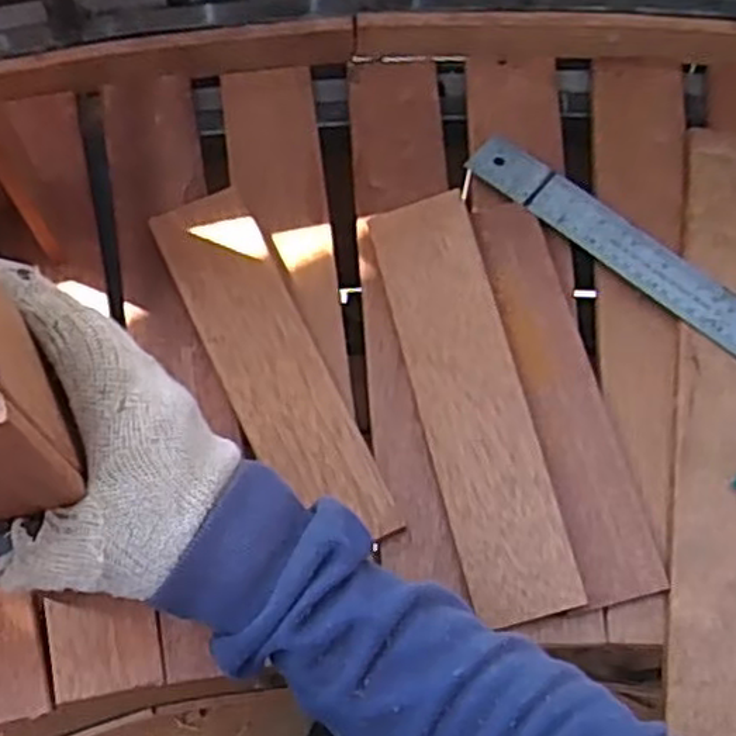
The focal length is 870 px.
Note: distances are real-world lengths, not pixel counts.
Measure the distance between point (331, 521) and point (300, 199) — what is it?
0.297 meters

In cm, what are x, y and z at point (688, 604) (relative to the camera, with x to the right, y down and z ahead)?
(18.9, 14.1, 50.3)

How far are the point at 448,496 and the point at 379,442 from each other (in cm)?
5.8

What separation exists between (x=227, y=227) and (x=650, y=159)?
11.85 inches

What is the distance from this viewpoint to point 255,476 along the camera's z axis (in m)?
0.388

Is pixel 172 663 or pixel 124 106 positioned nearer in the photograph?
pixel 172 663

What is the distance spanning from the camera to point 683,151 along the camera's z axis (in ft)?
2.102

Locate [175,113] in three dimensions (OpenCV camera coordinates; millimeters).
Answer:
(-138, -177, 642)

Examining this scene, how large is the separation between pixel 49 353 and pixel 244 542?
112 millimetres

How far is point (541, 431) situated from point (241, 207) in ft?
0.816

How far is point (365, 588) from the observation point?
0.376 metres

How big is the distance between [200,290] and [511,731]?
340 millimetres

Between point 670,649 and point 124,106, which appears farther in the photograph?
point 124,106

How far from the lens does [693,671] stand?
48.6 cm

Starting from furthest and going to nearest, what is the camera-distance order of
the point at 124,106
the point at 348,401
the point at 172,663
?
the point at 124,106
the point at 348,401
the point at 172,663

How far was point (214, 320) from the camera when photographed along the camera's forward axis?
1.846ft

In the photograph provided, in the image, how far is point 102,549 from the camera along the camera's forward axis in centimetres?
34.3

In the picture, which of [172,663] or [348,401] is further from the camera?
[348,401]

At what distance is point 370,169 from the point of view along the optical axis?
0.631 metres

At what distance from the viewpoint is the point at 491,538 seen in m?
0.510

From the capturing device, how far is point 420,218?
592mm

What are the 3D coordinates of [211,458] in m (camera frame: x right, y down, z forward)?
(-0.069, 0.041, 0.378)

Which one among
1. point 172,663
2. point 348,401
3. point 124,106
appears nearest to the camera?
point 172,663
